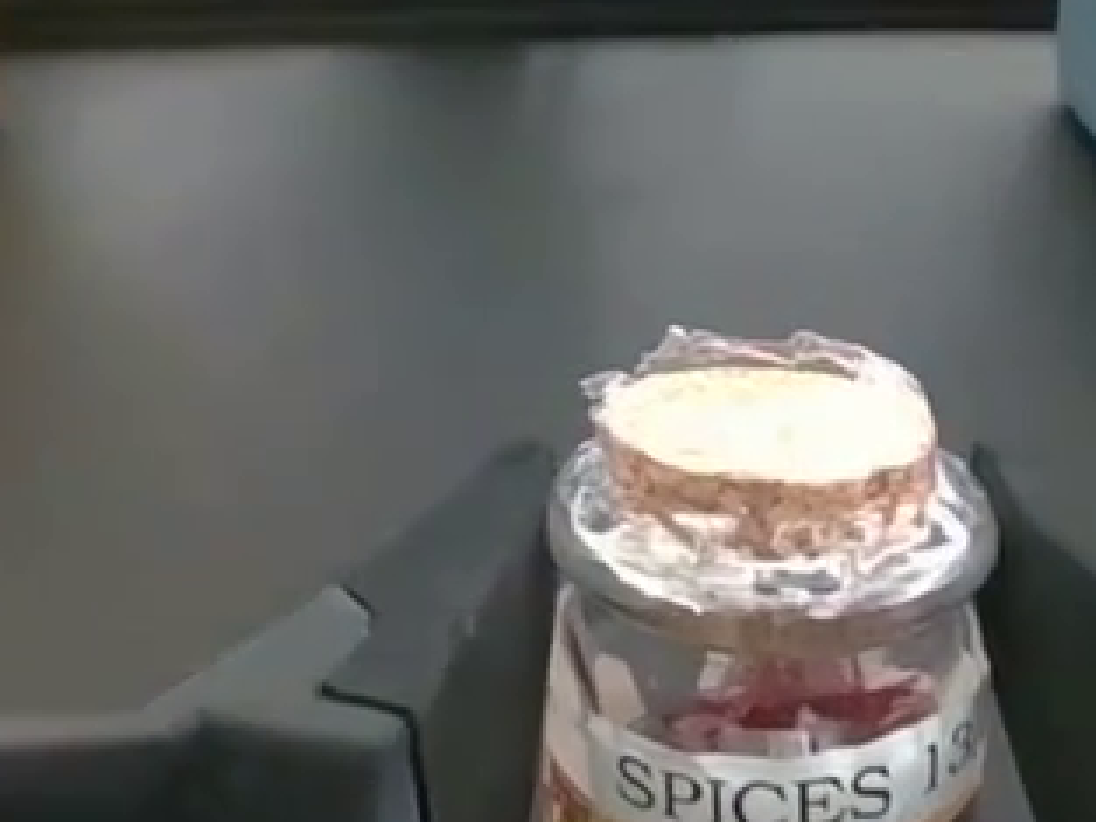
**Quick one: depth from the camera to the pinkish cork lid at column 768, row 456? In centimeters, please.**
8.5 centimeters

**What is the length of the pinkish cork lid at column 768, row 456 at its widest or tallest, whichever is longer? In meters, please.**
0.025 meters

